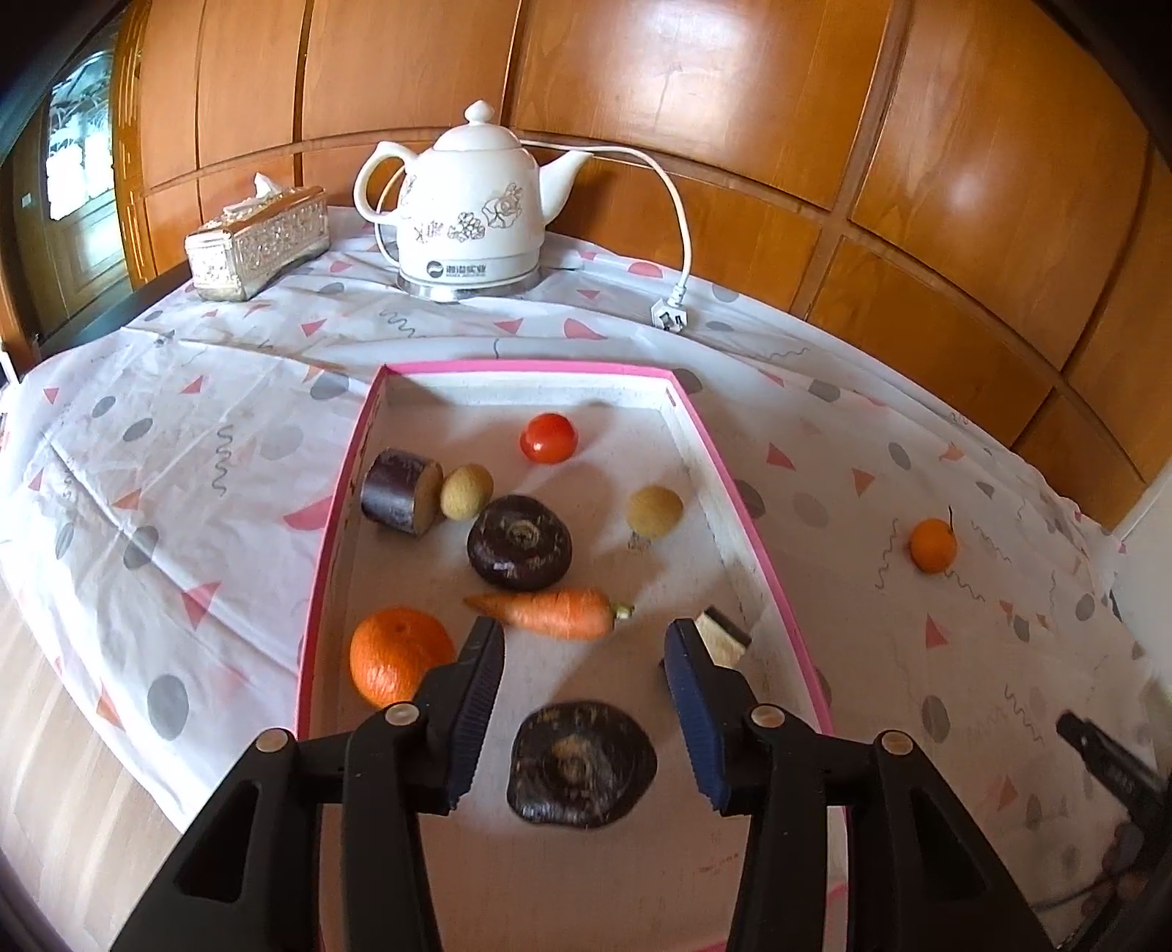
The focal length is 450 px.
Were the photo printed and hung upside down on a wall, which of the orange at x=401, y=642 or the tomato at x=547, y=438 would be seen nearer the ceiling? The orange.
If a laser pointer held at the orange at x=401, y=642 put its dot on the small yellow-green fruit at x=653, y=510, in which direction across the image was it shining, right or left? Right.
Tracing a straight line with your finger from the small yellow-green fruit at x=653, y=510 toward the orange at x=401, y=642, do you move right or left? Left.
If the orange at x=401, y=642 were put where the small yellow-green fruit at x=653, y=510 is and the small yellow-green fruit at x=653, y=510 where the orange at x=401, y=642 is, would the small yellow-green fruit at x=653, y=510 be moving away from the camera? No.
